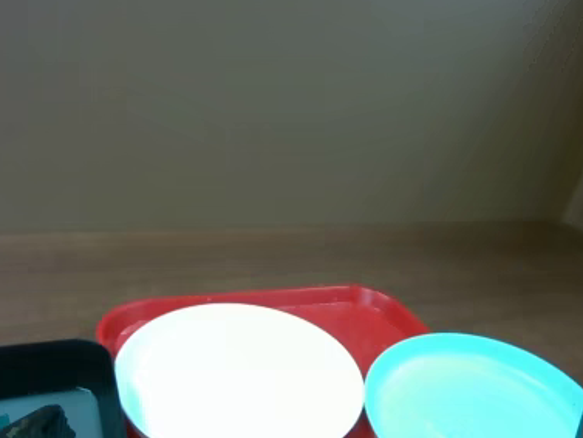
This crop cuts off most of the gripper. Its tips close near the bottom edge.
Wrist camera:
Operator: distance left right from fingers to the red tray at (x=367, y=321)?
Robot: 43 millimetres right.
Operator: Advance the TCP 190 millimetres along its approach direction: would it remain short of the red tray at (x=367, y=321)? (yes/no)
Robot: Yes.
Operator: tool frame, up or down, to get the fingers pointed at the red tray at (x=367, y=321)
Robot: Down.
